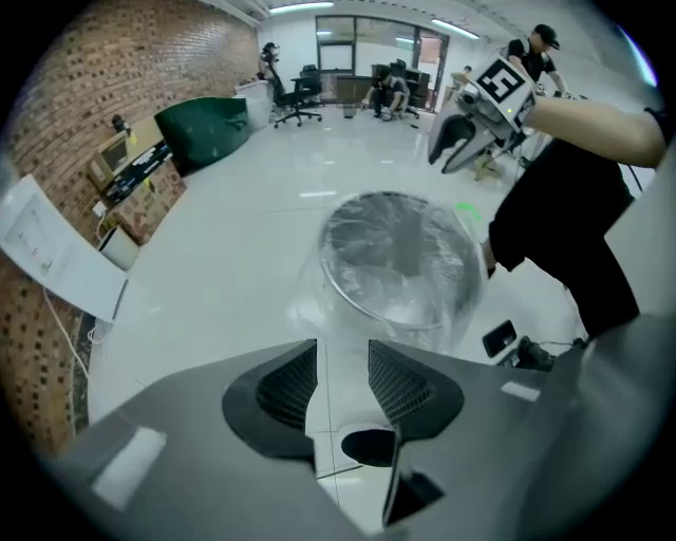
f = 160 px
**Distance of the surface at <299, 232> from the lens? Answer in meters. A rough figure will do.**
0.57 m

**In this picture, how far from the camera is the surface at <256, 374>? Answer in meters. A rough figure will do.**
0.05 m

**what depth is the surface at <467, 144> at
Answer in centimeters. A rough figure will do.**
17 cm

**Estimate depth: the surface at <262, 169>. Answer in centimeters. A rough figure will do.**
78 cm

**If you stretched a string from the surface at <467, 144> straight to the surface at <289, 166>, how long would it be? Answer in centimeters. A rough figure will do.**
86 cm

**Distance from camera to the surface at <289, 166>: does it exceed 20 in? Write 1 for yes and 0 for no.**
1

